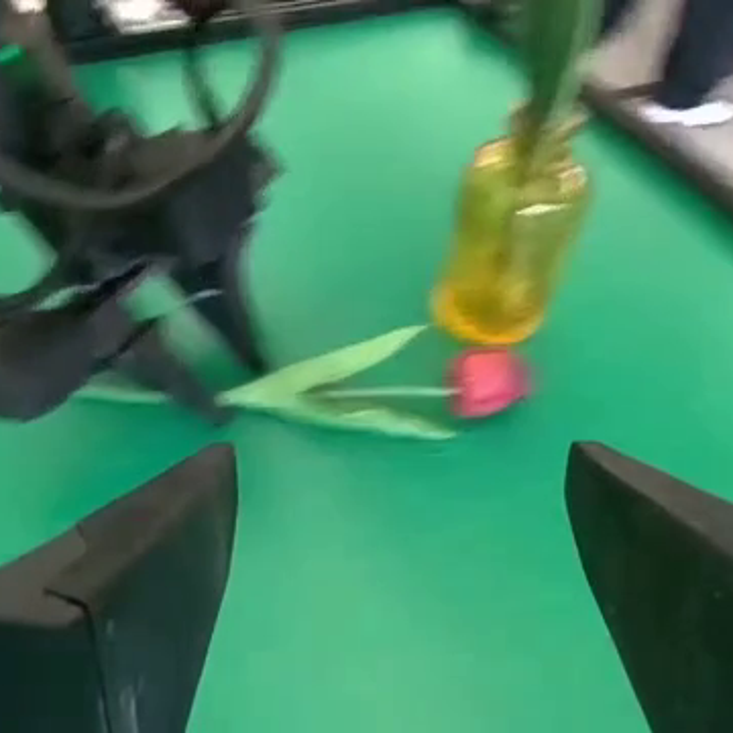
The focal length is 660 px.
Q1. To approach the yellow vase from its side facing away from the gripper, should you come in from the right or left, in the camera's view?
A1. right

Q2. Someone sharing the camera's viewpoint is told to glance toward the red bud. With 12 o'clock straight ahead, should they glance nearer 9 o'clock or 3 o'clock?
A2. 3 o'clock

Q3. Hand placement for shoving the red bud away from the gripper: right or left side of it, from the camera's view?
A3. left

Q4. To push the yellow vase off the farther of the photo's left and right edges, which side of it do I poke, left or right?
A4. right

